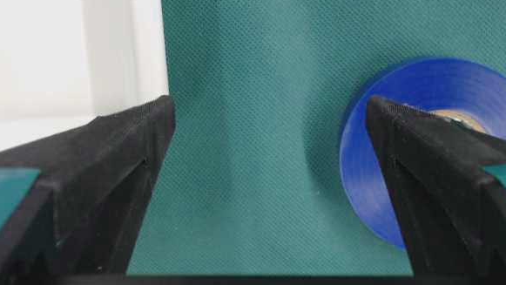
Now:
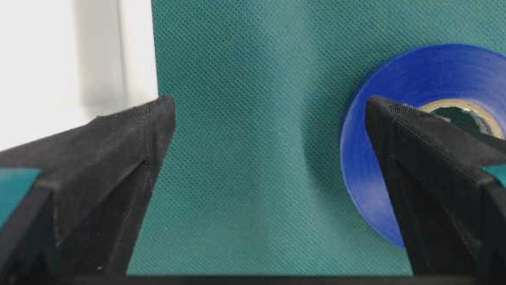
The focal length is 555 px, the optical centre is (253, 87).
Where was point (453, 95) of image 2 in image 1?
[445, 106]
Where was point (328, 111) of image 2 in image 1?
[328, 119]
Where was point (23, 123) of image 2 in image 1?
[38, 130]
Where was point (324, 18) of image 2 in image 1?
[324, 31]
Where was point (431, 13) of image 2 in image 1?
[425, 26]
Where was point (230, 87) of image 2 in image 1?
[235, 96]
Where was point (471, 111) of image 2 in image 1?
[462, 121]
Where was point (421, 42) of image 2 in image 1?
[416, 53]
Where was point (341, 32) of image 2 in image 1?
[340, 44]
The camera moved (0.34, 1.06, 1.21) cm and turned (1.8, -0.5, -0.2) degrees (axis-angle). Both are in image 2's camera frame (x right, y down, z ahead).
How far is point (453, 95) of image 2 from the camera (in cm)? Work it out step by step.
Match in image 1: (445, 106)
Lens distortion: small
Corrected for the turn = (445, 106) rotated by (-1.8, 0.5, 0.2) degrees = (451, 124)
Disparity in y = 124 - 95 = 29 px
Pixels from centre = 124 - 87 = 37 px
Depth = (focal length · move down - pixels from centre · move ahead) / disparity = (555 · 1.06 - 37 · 1.21) / 29 = (588.3 - 44.77) / 29 = 543.53 / 29 = 18.7 cm
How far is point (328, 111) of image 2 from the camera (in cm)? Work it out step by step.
Match in image 1: (328, 119)
Lens distortion: small
Corrected for the turn = (328, 119) rotated by (-1.8, 0.5, 0.2) degrees = (333, 137)
Disparity in y = 137 - 111 = 26 px
Pixels from centre = 137 - 87 = 50 px
Depth = (focal length · move down - pixels from centre · move ahead) / disparity = (555 · 1.06 - 50 · 1.21) / 26 = (588.3 - 60.5) / 26 = 527.8 / 26 = 20.3 cm
